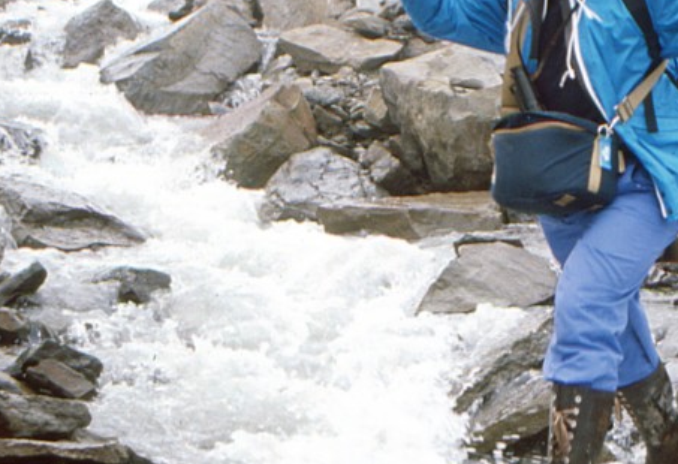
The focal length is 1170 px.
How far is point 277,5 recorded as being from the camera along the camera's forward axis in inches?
565

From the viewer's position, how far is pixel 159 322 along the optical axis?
23.6 feet

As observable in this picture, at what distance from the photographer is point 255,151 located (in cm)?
1015

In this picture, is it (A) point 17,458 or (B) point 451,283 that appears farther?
(B) point 451,283

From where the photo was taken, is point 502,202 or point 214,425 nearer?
point 502,202

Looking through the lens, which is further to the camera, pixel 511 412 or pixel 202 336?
pixel 202 336

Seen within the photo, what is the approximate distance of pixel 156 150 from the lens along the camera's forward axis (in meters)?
11.0

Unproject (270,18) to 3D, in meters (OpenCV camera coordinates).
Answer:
(-0.83, -2.58, 14.14)

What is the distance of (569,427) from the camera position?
3.66 metres

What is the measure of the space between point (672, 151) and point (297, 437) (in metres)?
2.76

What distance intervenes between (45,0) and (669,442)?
13.8 m

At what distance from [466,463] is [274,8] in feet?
31.3

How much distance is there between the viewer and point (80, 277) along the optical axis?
784 centimetres

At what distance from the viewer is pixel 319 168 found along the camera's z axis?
984cm

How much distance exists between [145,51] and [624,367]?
30.6 feet

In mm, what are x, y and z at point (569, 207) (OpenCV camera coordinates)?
(717, -77, 3669)

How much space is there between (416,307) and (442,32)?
3.57m

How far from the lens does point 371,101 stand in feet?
34.9

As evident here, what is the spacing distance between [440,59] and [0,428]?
6.06 metres

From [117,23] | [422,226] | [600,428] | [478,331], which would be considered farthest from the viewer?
[117,23]

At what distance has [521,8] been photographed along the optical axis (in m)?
3.64

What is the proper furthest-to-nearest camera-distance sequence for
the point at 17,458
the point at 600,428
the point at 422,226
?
the point at 422,226 > the point at 17,458 > the point at 600,428

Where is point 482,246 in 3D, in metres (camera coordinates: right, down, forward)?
(0.94, 0.09, 7.66)
